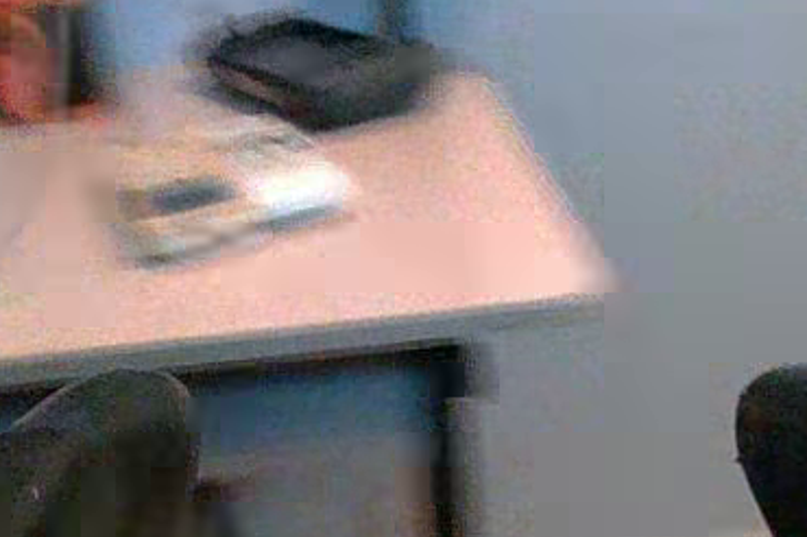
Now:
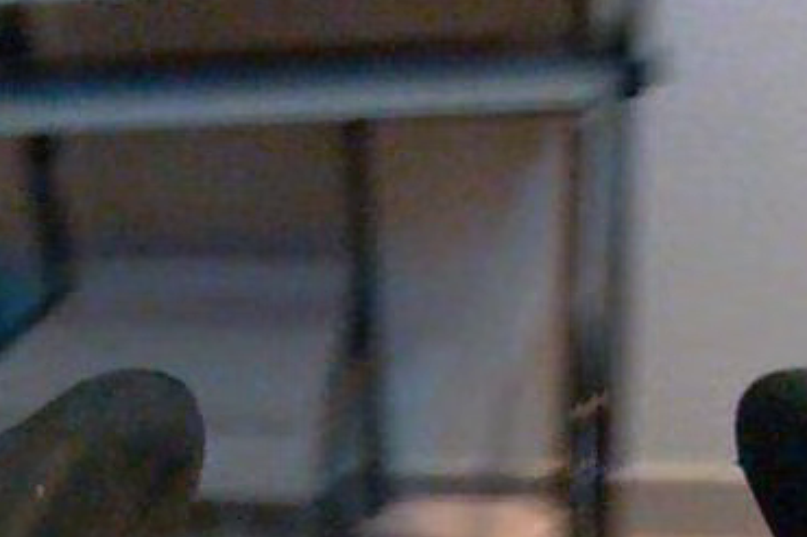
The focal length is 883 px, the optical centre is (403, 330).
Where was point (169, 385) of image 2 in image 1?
on the gripper
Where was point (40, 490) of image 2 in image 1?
on the gripper
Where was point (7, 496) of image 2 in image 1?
on the gripper
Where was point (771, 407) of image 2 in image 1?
on the gripper
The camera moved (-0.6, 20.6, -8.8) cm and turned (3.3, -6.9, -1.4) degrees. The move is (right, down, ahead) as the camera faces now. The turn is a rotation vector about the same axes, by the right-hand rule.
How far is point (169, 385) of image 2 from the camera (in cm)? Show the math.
In image 1: it moves with the camera, so can't triangulate
Depth by eye: about 9.7 cm
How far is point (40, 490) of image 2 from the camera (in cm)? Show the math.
In image 1: it moves with the camera, so can't triangulate
Depth by eye: about 7.0 cm
